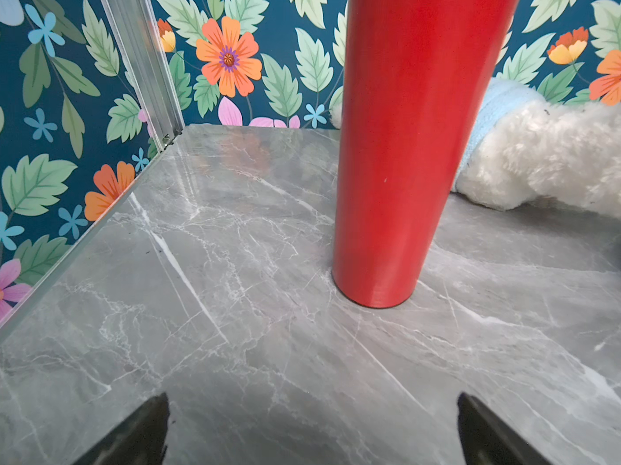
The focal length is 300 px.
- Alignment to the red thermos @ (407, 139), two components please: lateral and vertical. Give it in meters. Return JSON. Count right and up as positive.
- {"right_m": 0.038, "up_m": 0.068}
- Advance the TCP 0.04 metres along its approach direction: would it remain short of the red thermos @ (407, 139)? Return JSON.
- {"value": true}
